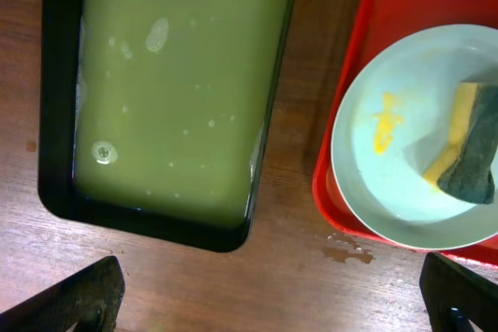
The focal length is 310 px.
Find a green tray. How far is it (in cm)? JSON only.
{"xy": [57, 135], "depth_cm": 26.4}
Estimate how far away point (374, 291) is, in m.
0.305
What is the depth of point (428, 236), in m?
0.277
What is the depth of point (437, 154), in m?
0.270
